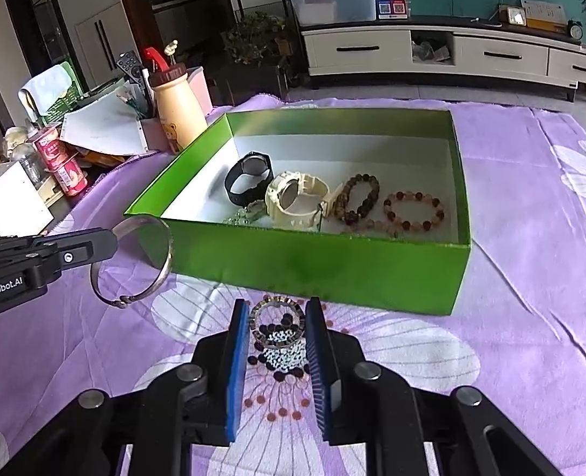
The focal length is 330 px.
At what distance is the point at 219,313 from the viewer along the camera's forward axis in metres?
0.27

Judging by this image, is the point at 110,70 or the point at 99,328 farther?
the point at 110,70

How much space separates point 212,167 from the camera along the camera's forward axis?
1.289 ft

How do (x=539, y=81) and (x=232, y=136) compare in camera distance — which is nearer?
(x=232, y=136)

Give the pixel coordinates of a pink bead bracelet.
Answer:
(415,211)

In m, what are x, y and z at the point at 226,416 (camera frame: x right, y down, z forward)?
(-0.014, 0.041, 0.067)

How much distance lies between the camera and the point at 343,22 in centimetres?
155.3

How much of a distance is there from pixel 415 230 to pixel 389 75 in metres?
1.73

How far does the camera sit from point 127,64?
0.56m

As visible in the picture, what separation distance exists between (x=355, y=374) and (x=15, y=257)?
14.5 cm

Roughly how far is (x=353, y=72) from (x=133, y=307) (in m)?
1.82

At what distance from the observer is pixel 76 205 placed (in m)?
0.45

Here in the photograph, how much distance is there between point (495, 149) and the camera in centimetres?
37.1

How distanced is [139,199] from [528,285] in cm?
35.1

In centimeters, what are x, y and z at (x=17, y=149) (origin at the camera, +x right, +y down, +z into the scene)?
(-55.3, -17.3, 48.1)

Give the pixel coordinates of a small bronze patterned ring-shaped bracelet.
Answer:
(277, 305)

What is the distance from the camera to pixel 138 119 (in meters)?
0.50

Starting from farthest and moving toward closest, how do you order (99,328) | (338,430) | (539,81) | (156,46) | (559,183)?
(156,46)
(539,81)
(559,183)
(99,328)
(338,430)

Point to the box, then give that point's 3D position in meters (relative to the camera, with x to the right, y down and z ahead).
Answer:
(339, 268), at (0.031, 0.020, 0.223)

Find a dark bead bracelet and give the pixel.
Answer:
[358,197]

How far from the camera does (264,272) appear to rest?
0.838ft
